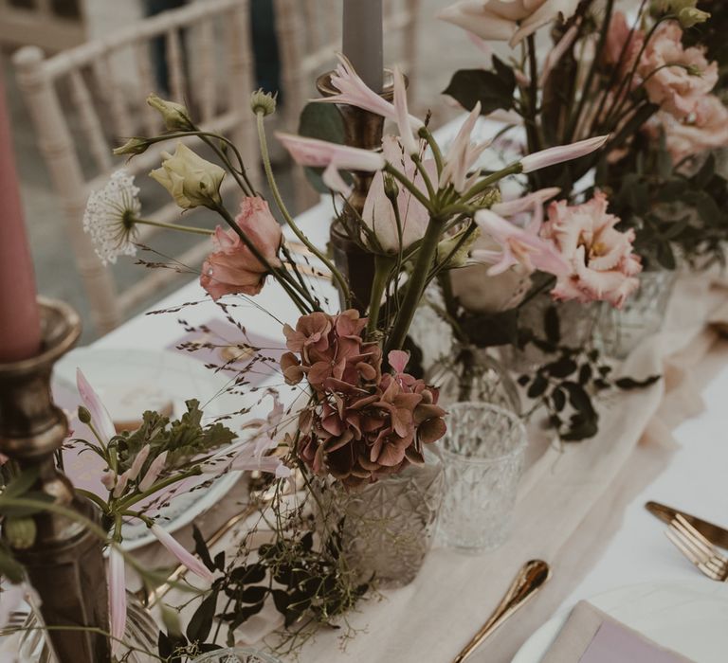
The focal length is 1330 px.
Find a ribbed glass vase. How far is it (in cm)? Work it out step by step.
Pixel: (387, 522)
Edge pixels: (348, 564), (441, 460)
Apparent size = sqrt((441 - 348)^2 + (564 - 460)^2) = 140 px
Real size ≈ 8.2 cm
Depth = focal length * real size / apparent size = 1330 * 8.2 / 140 = 77.9 cm
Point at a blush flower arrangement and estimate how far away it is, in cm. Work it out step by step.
Pixel: (321, 340)
Edge pixels: (288, 624), (397, 70)
Apparent size = sqrt((397 - 288)^2 + (624 - 70)^2) = 565 px
Real size ≈ 29.7 cm
Depth = focal length * real size / apparent size = 1330 * 29.7 / 565 = 69.9 cm
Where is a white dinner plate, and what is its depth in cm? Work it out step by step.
Pixel: (172, 389)
Edge pixels: (123, 349), (190, 522)
Apparent size = sqrt((190 - 123)^2 + (522 - 349)^2) = 186 px
Real size ≈ 14.2 cm
Depth = focal length * real size / apparent size = 1330 * 14.2 / 186 = 101.5 cm
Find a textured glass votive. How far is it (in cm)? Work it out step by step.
Pixel: (481, 474)
Edge pixels: (473, 551), (486, 403)
Apparent size = sqrt((486 - 473)^2 + (551 - 403)^2) = 149 px
Real size ≈ 9.6 cm
Depth = focal length * real size / apparent size = 1330 * 9.6 / 149 = 85.7 cm
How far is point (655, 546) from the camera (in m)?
0.887
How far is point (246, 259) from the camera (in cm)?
70.3
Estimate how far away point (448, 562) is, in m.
0.854
